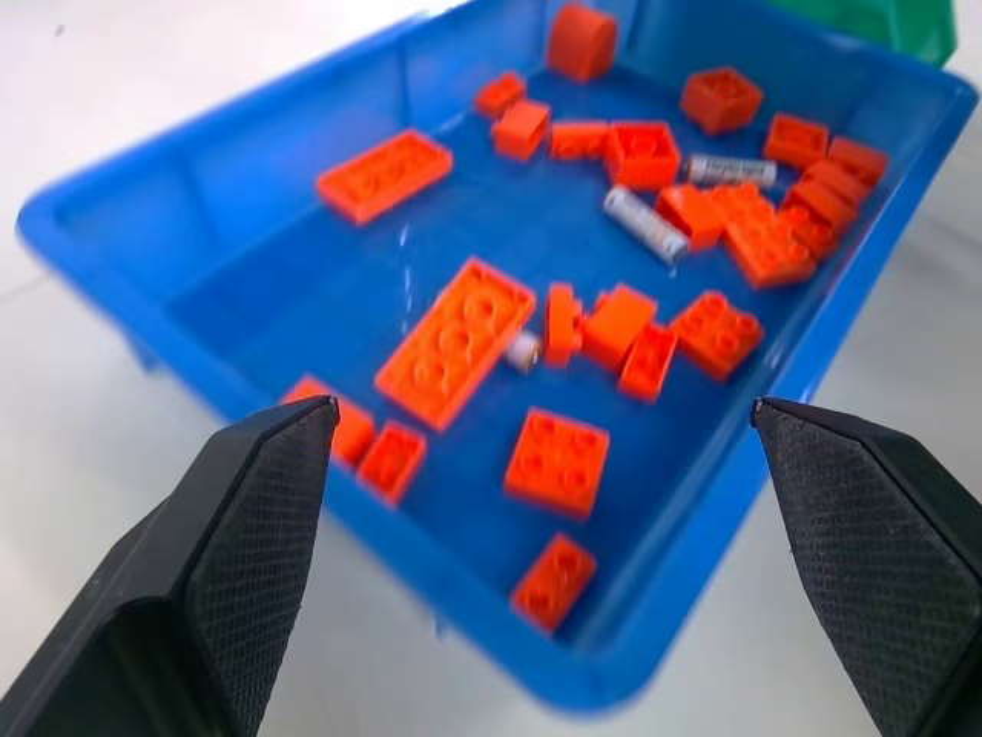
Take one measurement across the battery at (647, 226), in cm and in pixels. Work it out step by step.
Physical size ≈ 4.8 cm
Edges: (607, 193), (683, 256)
Apparent size = √((683 - 607)² + (256 - 193)²) = 99 px
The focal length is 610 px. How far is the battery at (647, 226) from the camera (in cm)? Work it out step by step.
Depth = focal length × physical size / apparent size = 610 × 4.8 / 99 = 29.6 cm
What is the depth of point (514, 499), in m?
0.207
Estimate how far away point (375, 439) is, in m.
0.208
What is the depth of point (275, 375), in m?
0.230
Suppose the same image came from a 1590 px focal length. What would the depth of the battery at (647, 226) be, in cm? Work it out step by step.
Depth = focal length × physical size / apparent size = 1590 × 4.8 / 99 = 77.1 cm
